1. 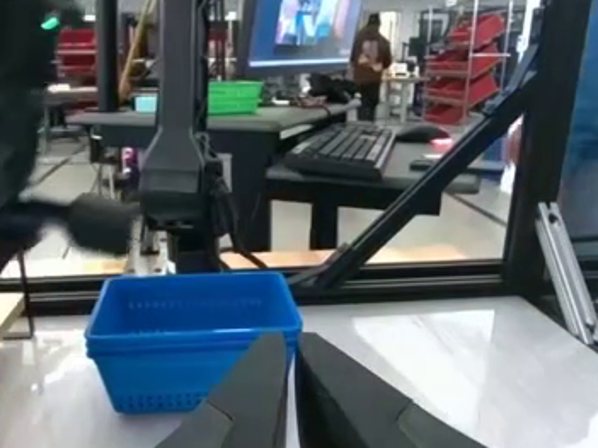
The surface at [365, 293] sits 593 millimetres from the camera.
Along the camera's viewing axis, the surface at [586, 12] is 552 millimetres out.
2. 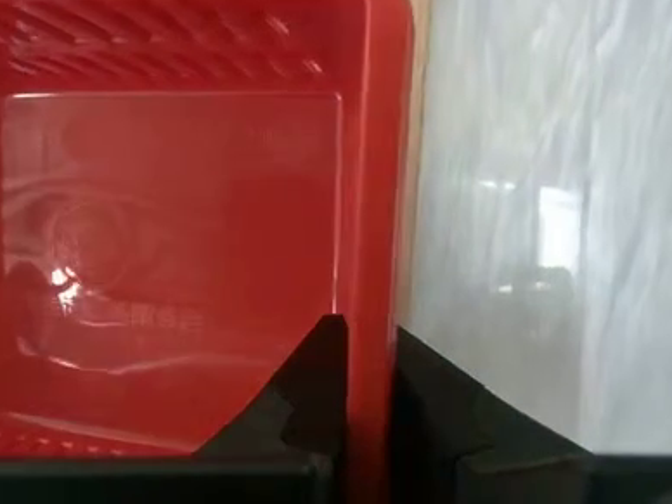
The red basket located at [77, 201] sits 182 millimetres from the camera.
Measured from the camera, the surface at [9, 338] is 194 millimetres away.
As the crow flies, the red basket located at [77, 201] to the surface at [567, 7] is 169 millimetres.
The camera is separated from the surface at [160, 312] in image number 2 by 183 millimetres.
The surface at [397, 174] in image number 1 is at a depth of 959 millimetres.
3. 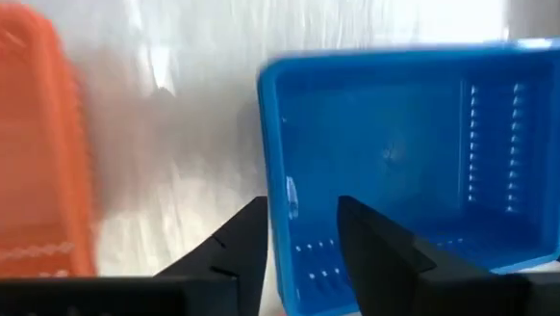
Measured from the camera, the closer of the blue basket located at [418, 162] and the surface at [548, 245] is the surface at [548, 245].
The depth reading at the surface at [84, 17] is 164 millimetres.
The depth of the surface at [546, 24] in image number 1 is 553 millimetres.
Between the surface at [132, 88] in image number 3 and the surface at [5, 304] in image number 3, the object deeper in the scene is the surface at [132, 88] in image number 3.
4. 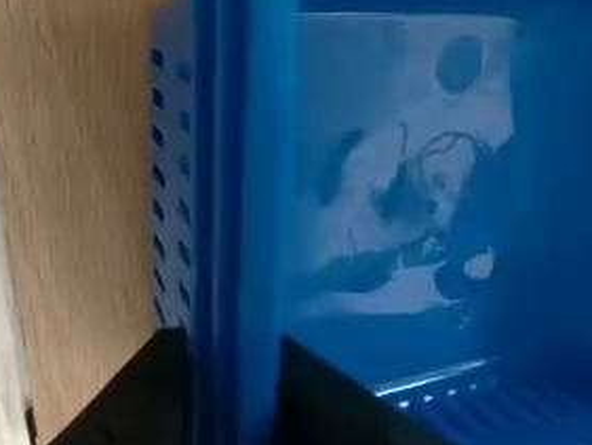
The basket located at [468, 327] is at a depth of 240 millimetres.
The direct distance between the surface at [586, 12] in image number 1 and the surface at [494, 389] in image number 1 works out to 359 millimetres.
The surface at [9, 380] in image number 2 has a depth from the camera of 194 millimetres.
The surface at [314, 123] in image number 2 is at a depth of 162 millimetres.
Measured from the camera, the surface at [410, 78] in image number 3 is 191 millimetres away.
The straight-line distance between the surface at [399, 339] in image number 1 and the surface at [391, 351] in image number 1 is 26 millimetres.
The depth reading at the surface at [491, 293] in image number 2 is 184 millimetres.
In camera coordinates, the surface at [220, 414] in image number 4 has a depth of 82 millimetres.
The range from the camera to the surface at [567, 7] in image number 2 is 176 millimetres.
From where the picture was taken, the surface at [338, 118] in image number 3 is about 196 millimetres away.
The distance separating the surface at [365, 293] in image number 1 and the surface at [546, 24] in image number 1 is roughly 308 millimetres.
